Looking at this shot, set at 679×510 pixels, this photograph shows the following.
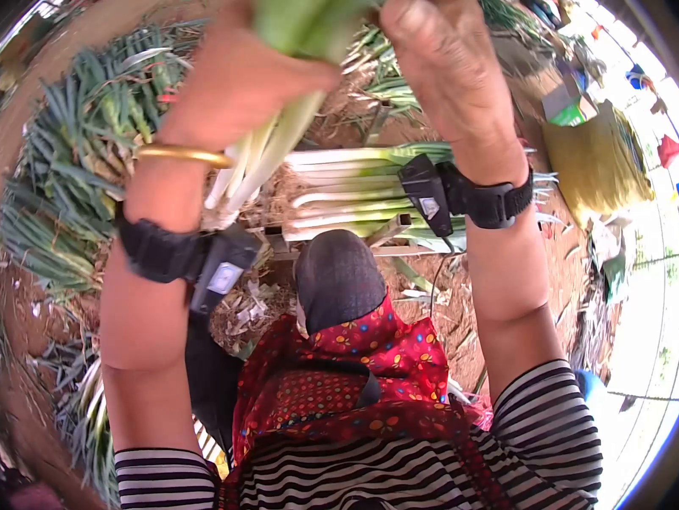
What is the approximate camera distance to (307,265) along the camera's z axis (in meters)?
0.424

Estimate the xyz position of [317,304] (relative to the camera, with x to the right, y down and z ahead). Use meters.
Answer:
(-0.035, 0.080, 0.415)

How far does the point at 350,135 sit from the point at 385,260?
0.517 m

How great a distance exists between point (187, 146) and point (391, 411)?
0.952 ft

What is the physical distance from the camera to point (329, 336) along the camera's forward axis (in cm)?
42.2

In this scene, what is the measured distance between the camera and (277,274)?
0.850m

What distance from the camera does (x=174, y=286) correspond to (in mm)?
152

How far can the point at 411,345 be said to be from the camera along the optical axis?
39.0cm

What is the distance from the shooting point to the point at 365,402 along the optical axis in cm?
31.7

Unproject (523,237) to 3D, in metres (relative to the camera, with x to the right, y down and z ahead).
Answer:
(0.144, -0.012, 0.166)

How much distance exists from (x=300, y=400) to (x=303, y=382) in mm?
45

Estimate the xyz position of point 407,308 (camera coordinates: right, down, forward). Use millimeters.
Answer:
(249, 195, 913)

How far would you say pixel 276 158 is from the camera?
21.7cm

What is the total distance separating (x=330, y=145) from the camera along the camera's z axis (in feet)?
3.276

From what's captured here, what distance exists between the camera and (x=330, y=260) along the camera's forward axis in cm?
39.4
